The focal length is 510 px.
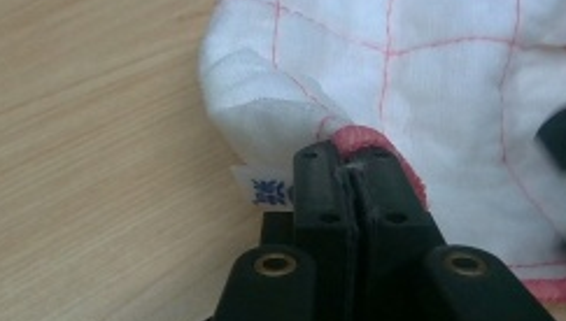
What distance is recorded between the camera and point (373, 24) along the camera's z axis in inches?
6.60

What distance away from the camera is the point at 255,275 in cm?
6.9

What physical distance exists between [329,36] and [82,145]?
95 millimetres

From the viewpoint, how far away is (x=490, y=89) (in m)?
0.161

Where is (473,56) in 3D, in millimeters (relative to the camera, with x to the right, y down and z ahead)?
(62, -33, 161)

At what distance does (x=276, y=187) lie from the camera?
13.1 cm

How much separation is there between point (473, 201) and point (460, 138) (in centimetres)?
2.1

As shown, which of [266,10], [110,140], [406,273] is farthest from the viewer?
[110,140]

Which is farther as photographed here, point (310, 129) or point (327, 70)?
point (327, 70)

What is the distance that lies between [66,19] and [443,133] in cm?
16.5

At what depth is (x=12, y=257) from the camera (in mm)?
158

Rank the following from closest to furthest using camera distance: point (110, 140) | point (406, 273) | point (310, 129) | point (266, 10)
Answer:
point (406, 273), point (310, 129), point (266, 10), point (110, 140)

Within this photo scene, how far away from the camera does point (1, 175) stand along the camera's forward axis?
0.573 ft

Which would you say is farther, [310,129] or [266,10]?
[266,10]

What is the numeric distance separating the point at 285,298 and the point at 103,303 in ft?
0.336

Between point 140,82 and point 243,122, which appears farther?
point 140,82

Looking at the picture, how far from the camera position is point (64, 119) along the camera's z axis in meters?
0.188

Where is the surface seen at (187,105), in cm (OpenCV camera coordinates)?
(-3.6, -2.1, 19.1)

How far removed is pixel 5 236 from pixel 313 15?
12.2 cm

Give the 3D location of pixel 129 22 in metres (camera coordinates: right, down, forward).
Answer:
(-0.066, -0.059, 0.217)

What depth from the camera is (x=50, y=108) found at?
0.628ft

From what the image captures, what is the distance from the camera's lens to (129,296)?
0.492 ft

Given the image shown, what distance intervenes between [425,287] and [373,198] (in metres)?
0.017
